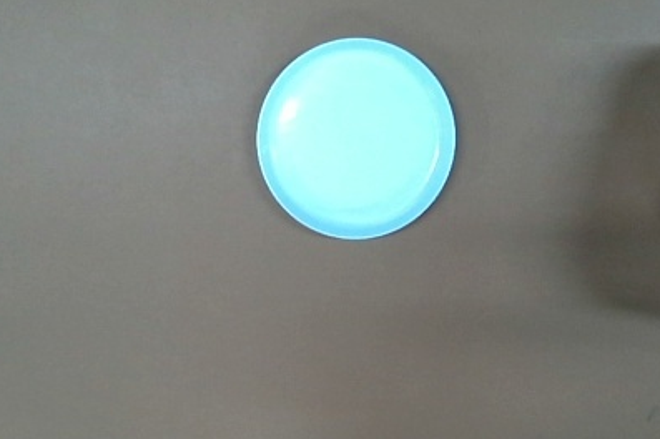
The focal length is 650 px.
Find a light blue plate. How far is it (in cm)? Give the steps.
Pixel: (358, 123)
Edges: (356, 39), (356, 238)
Apparent span = 238 - 39 = 199 px
Real span ≈ 18.5 cm
Distance = focal length · real span / apparent span = 650 · 18.5 / 199 = 60.4 cm
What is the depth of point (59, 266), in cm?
65.5
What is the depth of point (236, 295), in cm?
65.3
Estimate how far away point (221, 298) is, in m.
0.655
